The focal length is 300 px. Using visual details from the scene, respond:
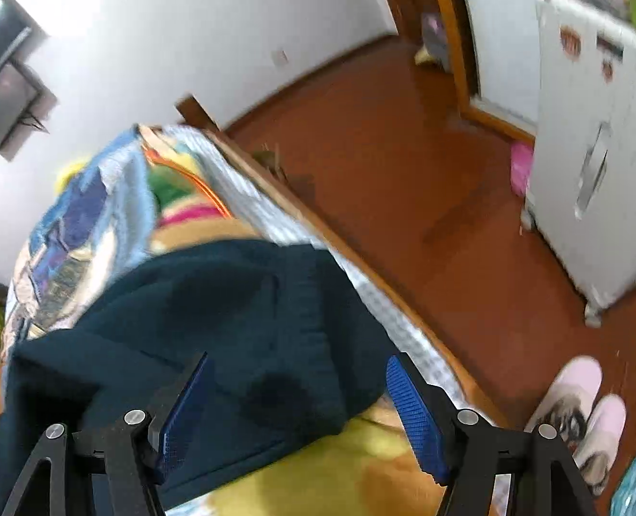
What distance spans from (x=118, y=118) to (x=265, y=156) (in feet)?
3.03

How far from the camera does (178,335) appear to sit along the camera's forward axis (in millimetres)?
154

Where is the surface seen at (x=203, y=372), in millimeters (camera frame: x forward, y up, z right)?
(92, -39, -39)

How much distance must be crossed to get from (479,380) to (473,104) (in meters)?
0.94

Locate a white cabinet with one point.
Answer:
[605, 139]

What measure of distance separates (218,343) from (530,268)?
0.78m

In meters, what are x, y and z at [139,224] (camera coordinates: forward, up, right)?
(0.312, 0.045, -0.213)

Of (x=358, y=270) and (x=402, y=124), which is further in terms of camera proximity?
(x=402, y=124)

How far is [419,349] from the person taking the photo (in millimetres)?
252

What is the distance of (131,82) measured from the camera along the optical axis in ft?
3.45

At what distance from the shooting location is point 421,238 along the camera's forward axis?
31.43 inches

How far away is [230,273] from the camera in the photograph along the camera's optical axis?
177 millimetres

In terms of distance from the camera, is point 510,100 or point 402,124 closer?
point 510,100

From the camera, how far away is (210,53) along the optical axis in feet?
3.93

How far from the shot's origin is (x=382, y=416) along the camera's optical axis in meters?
0.15

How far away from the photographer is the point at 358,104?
1267mm

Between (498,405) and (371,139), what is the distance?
0.99m

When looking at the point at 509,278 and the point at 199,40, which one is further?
the point at 199,40

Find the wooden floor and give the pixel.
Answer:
(404,158)
